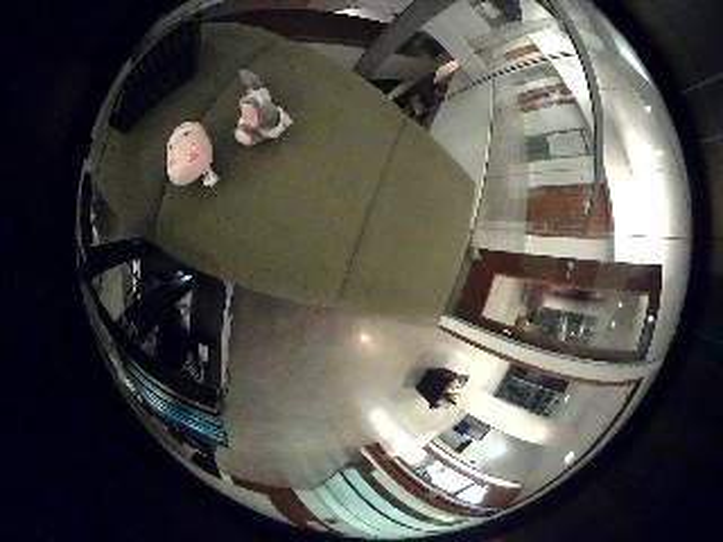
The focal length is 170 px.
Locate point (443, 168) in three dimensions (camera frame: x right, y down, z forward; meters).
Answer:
(0.270, -0.282, 0.702)

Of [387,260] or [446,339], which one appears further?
[446,339]

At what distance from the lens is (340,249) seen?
463 mm

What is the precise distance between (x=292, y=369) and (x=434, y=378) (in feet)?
4.52

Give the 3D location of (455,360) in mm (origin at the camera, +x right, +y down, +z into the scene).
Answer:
(929, 1662, 1743)

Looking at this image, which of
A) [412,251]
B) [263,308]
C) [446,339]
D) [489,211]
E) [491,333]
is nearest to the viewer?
[412,251]

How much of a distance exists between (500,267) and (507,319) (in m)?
1.82

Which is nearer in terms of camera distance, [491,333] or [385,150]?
[385,150]

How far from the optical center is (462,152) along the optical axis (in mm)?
2396

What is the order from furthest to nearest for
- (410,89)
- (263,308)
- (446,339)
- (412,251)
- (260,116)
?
(410,89) > (446,339) > (263,308) > (412,251) > (260,116)

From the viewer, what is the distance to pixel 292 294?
0.40 metres

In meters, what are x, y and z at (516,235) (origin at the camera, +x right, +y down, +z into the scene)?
(1.381, 0.046, 1.474)

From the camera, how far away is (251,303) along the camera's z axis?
67.9 centimetres

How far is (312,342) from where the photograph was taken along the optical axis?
33.39 inches

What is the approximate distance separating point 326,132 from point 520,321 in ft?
17.16

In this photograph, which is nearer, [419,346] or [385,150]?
[385,150]

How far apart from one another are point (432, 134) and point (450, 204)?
3440 mm

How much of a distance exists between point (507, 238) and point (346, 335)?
175.6 centimetres

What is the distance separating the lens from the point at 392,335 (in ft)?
3.85

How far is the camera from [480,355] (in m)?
2.16

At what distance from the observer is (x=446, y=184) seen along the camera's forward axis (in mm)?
712

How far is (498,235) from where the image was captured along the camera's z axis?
1.62 meters

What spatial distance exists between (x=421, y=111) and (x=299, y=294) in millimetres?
6015
